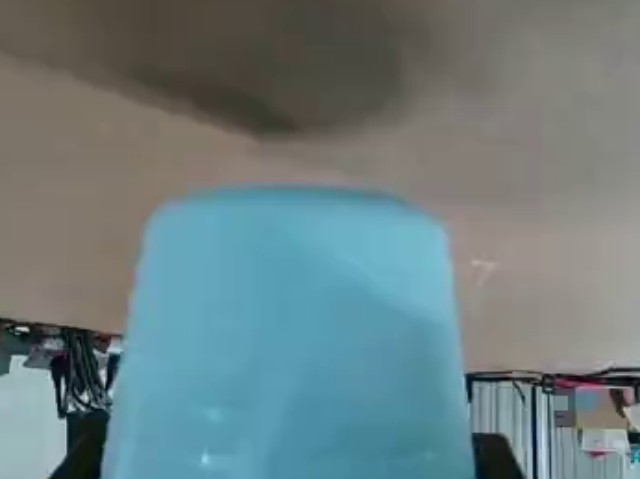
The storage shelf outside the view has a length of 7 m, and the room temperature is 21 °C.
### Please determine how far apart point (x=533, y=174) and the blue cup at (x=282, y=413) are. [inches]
about 3.9 inches

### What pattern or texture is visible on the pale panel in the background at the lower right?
Vertical ridges or stripes

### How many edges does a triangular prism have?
Nine edges

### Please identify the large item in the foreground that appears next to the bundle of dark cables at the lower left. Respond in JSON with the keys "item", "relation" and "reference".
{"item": "light blue cup-like object", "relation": "next to", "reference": "bundle of dark cables"}

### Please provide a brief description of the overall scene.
A light blue, cup-like object dominates the foreground against a broad tan surface with a dark shadow near the top. Dark cables and assorted background items are visible in the lower corners. The image is somewhat blurry.

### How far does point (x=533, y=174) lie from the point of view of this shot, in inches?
about 6.8 inches

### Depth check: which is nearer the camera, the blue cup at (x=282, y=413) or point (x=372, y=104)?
the blue cup at (x=282, y=413)

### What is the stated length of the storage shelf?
7 m

